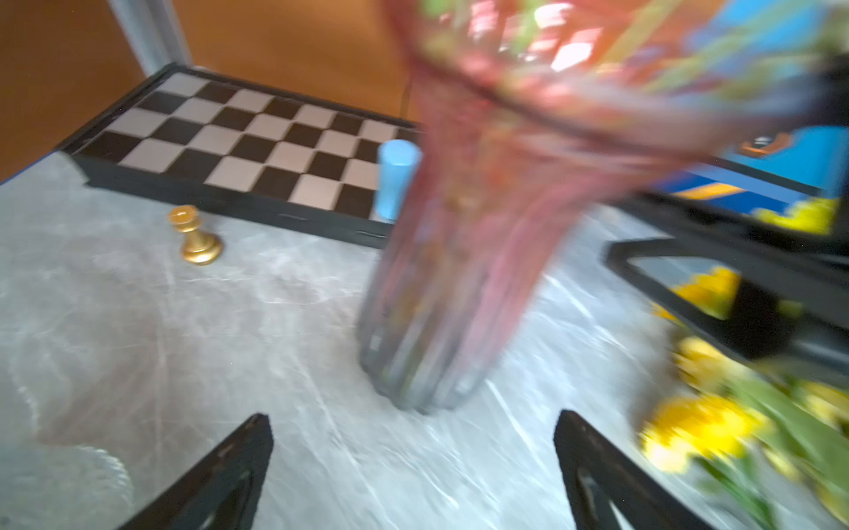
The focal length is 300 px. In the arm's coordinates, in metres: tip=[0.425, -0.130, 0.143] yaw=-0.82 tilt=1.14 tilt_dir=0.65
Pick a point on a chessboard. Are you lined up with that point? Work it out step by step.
Chessboard: pixel (237, 148)
Where the gripper would land, going straight down: (375, 466)
Gap right in the picture ≈ -0.152 m
Gap up in the picture ≈ 0.230 m
Picture right, in the arm's axes = (cos(yaw), sin(yaw)) = (cos(-0.82), sin(-0.82)) = (0.682, -0.731)
Picture up, in the arm's axes = (-sin(yaw), cos(yaw)) = (0.731, 0.682)
Move = gap right * picture right + gap up * picture up = -0.152 * (0.682, -0.731) + 0.230 * (0.731, 0.682) = (0.064, 0.268) m
Goal = tip + move = (0.425, -0.130) + (0.064, 0.268) = (0.489, 0.138) m
Distance to move = sqrt(0.064^2 + 0.268^2) = 0.276 m
Lined up (within 0.02 m)? 0.276 >= 0.02, so no
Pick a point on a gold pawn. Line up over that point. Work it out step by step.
Gold pawn: pixel (201, 247)
Where the gripper would land, going straight down: (375, 466)
Gap right in the picture ≈ -0.155 m
Gap up in the picture ≈ 0.139 m
Picture right, in the arm's axes = (cos(yaw), sin(yaw)) = (cos(-0.82), sin(-0.82)) = (0.682, -0.731)
Picture up, in the arm's axes = (-sin(yaw), cos(yaw)) = (0.731, 0.682)
Move = gap right * picture right + gap up * picture up = -0.155 * (0.682, -0.731) + 0.139 * (0.731, 0.682) = (-0.004, 0.208) m
Goal = tip + move = (0.425, -0.130) + (-0.004, 0.208) = (0.421, 0.078) m
Distance to move = sqrt((-0.004)^2 + 0.208^2) = 0.208 m
Lined up already (within 0.02 m)? 0.208 >= 0.02, so no
